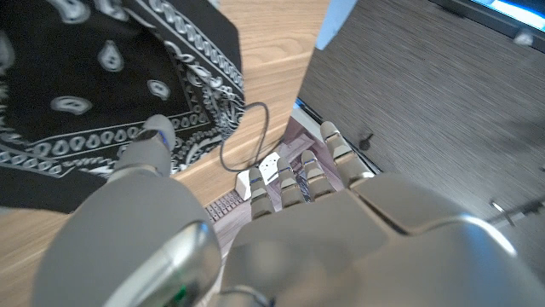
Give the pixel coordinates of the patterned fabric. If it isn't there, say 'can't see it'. (101, 77)
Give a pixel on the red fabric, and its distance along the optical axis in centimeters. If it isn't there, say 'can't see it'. can't see it
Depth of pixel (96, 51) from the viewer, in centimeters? roughly 14.2 cm
